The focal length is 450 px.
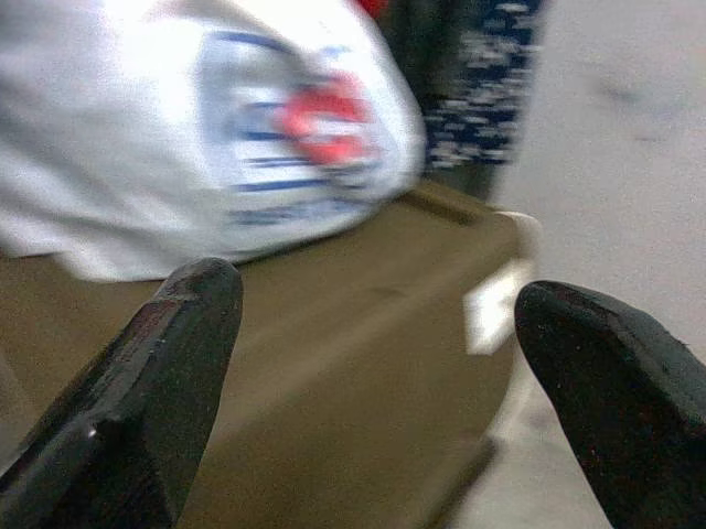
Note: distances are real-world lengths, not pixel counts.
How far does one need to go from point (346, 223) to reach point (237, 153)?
0.396 feet

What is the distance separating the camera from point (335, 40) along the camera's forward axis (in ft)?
1.091

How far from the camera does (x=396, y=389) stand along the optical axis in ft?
0.997

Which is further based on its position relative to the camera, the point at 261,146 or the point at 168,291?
the point at 261,146

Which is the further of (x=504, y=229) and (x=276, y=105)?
(x=504, y=229)

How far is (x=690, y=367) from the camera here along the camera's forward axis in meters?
0.063

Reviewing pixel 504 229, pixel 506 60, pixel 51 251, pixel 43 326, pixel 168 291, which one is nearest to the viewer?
pixel 168 291

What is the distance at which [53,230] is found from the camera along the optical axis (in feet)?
0.913

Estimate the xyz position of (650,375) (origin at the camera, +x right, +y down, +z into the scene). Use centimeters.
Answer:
(4.2, 1.6, 6.3)

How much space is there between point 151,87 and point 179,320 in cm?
23.4

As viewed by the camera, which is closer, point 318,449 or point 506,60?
point 318,449

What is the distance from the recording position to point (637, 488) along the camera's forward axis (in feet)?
0.214

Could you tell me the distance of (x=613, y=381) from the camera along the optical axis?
0.229 feet

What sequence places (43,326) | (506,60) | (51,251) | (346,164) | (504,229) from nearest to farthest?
(43,326)
(51,251)
(346,164)
(504,229)
(506,60)

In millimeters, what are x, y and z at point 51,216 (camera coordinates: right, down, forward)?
(-188, -30, 276)

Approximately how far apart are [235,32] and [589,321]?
277mm

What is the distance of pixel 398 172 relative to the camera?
0.411m

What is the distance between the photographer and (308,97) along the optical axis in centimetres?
31.3

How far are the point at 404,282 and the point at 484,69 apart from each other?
877mm

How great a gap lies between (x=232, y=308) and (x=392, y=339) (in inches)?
8.02

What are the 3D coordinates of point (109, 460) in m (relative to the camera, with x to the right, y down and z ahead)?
(-0.030, 0.024, 0.055)

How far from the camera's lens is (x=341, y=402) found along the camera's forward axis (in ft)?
0.862

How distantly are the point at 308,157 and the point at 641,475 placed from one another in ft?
0.930
